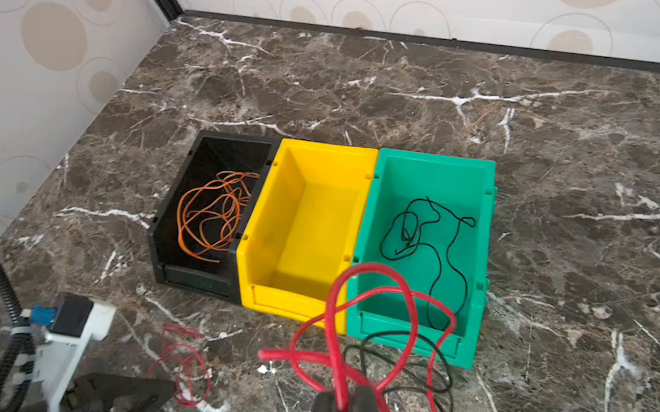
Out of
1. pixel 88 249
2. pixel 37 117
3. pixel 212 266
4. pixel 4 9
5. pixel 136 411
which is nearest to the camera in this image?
pixel 136 411

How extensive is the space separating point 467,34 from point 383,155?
12.33 inches

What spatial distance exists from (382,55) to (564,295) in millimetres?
405

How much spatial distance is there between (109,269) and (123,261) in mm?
21

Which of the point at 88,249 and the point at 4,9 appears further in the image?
the point at 4,9

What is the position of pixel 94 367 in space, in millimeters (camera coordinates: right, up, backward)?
(-279, -179, -471)

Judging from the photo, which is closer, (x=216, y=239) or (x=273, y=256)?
(x=273, y=256)

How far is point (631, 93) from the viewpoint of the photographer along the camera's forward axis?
45.3cm

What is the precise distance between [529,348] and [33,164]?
31.88 inches

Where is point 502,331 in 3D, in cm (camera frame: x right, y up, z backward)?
(17.1, -11.6, -37.4)

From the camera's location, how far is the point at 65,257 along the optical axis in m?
0.562

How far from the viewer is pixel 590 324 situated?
35.7 cm

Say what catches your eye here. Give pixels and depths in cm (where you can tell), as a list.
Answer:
- orange wire (214,214)
- black wire (403,233)
- yellow bin (307,233): 47.5 cm
- green bin (438,168): 39.4 cm

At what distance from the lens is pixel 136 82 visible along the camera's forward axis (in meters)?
0.716

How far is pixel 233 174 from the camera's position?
21.28 inches

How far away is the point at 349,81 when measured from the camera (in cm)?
58.2

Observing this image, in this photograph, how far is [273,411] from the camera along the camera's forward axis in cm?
39.6

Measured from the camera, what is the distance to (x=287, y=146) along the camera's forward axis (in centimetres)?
44.8
